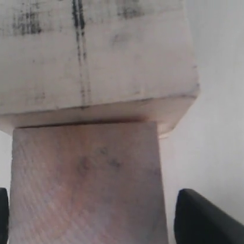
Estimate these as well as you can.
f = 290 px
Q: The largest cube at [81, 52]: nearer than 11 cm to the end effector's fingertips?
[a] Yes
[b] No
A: a
